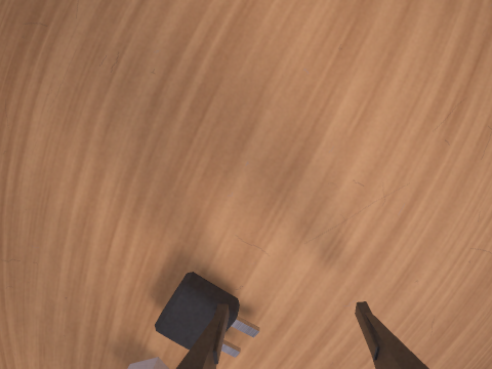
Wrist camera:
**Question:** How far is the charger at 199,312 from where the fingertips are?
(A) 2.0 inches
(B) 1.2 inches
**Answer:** A

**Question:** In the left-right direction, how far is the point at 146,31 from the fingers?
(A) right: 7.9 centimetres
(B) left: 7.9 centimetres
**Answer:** B

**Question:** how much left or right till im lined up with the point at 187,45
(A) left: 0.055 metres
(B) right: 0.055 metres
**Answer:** A

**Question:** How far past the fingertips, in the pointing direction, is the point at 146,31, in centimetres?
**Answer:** 2.0 centimetres

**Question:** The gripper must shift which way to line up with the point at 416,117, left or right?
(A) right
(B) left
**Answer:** A

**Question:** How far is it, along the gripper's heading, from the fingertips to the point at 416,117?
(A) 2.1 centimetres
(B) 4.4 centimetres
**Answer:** A

